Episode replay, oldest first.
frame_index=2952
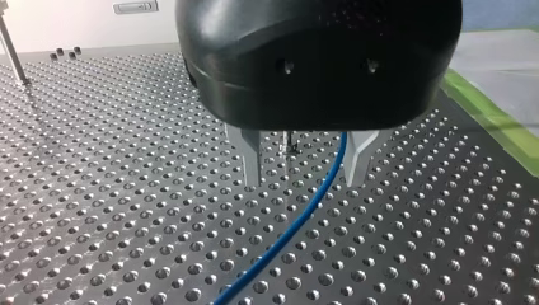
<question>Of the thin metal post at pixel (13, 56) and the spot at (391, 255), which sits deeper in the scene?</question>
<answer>The thin metal post at pixel (13, 56)</answer>
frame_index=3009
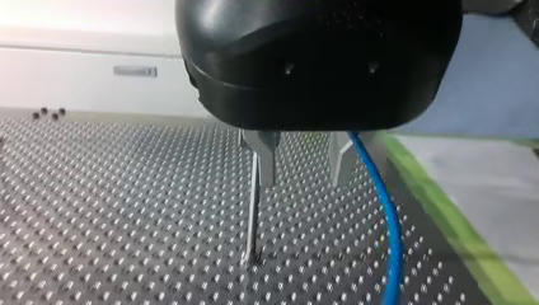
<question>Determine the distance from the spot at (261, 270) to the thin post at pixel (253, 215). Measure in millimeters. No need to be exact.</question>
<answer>48 millimeters</answer>
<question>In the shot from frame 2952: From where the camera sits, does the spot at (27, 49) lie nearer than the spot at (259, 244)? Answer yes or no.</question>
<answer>No</answer>
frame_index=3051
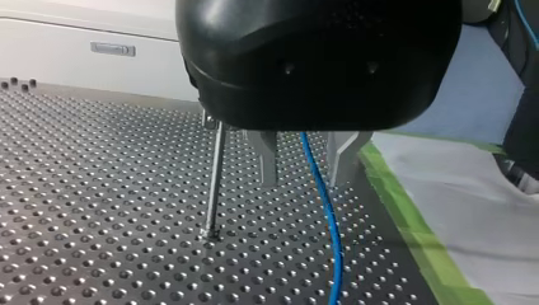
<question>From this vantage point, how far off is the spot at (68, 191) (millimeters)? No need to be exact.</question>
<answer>383 millimeters</answer>
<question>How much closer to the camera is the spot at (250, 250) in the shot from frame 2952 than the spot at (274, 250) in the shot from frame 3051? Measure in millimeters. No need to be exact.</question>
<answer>98 millimeters</answer>
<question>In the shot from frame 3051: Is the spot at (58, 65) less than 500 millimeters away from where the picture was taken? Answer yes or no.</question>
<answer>No</answer>
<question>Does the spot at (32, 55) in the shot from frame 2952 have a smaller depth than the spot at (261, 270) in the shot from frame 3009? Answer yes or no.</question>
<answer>No</answer>
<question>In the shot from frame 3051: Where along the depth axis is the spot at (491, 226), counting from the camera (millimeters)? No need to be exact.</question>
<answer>474 millimeters</answer>
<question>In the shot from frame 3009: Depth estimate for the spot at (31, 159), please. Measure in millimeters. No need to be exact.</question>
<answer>489 millimeters</answer>
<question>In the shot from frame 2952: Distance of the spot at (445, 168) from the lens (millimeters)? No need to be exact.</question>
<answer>335 millimeters</answer>
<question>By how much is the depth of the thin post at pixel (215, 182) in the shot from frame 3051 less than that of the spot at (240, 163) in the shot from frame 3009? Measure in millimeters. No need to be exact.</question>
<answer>194 millimeters</answer>
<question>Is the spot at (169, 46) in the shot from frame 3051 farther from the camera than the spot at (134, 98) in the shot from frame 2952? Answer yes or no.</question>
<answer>Yes</answer>
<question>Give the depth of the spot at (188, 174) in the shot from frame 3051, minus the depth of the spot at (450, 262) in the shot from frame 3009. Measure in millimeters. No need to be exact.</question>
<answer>96 millimeters</answer>
